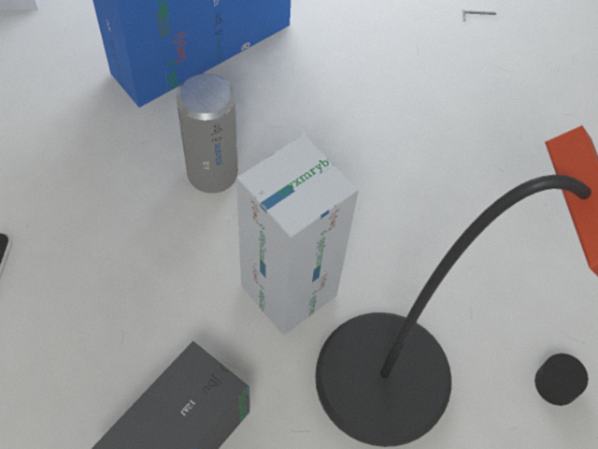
<question>between the can at x=208, y=132 and the box at x=293, y=231 which is further from camera</question>
<answer>the can</answer>
<question>Tell me the distance between the camera and the cap at x=561, y=379.</question>
<answer>73.3 cm</answer>
<question>what depth is the surface at x=306, y=65 at</question>
<answer>93.0 cm</answer>
<question>Estimate how far from the lens the surface at x=369, y=410 is.</question>
<answer>71.9 cm</answer>
